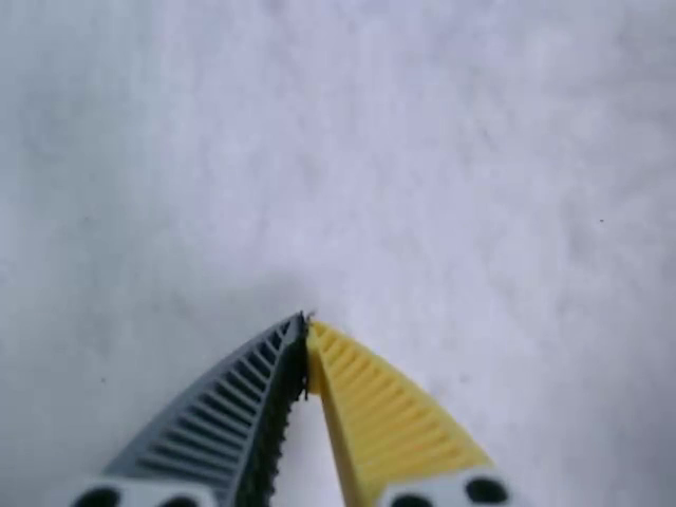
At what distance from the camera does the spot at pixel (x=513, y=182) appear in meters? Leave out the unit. 0.133
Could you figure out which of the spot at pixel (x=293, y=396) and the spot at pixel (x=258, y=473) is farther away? spot at pixel (x=293, y=396)
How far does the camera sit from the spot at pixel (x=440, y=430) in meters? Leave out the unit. 0.090
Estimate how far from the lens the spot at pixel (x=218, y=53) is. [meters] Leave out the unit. 0.140
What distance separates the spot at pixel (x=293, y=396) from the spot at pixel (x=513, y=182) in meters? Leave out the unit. 0.082
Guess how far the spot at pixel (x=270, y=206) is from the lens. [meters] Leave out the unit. 0.136
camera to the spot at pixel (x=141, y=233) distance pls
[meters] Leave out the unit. 0.137
